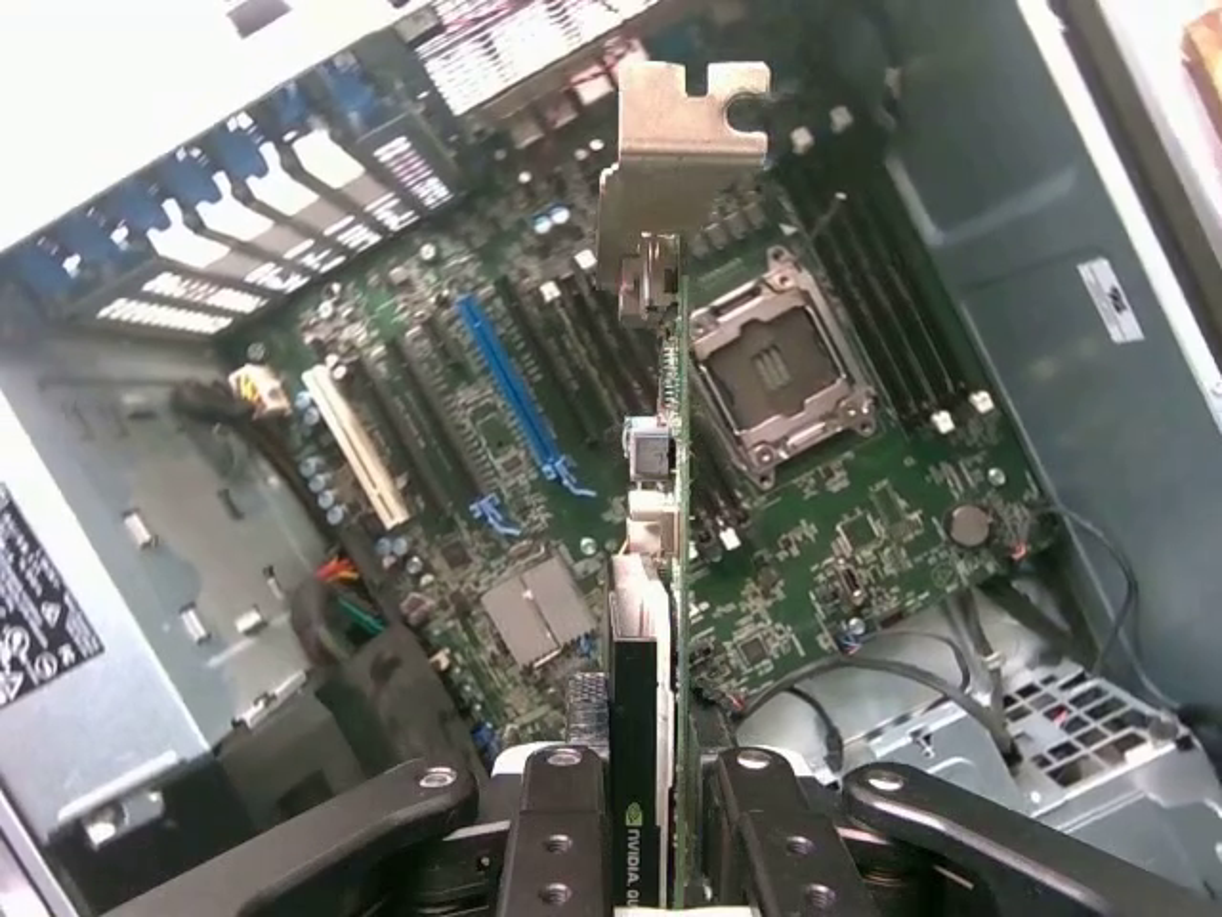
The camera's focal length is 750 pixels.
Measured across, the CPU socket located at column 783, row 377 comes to 2.9 in.
